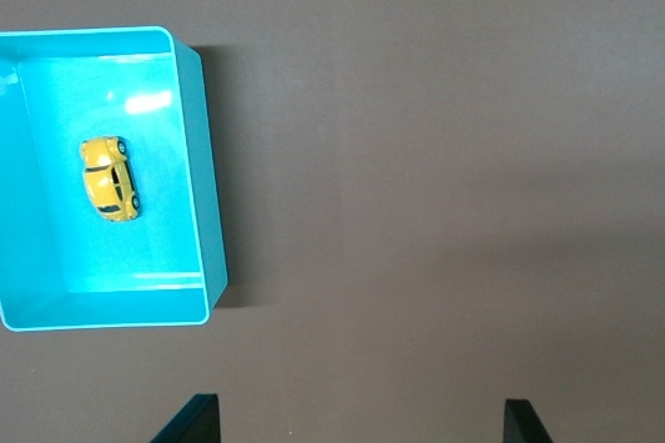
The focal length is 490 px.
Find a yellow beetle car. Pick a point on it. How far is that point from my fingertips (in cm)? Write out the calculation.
Where the fingertips would meet: at (362, 426), depth: about 16.4 cm
Yellow beetle car: at (107, 175), depth: about 57.9 cm
Forward = object depth - fingertip depth = 57.9 - 16.4 = 41.5 cm
Right of the fingertips: about -33.4 cm
Down from the fingertips: about -14.5 cm
Total distance = sqrt(forward^2 + right^2 + down^2) = sqrt(41.5^2 + (-33.4)^2 + (-14.5)^2) = 55.2 cm
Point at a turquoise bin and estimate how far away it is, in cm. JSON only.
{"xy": [69, 268], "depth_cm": 64.3}
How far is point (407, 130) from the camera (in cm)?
60.5
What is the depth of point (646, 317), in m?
0.672
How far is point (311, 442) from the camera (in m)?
0.713
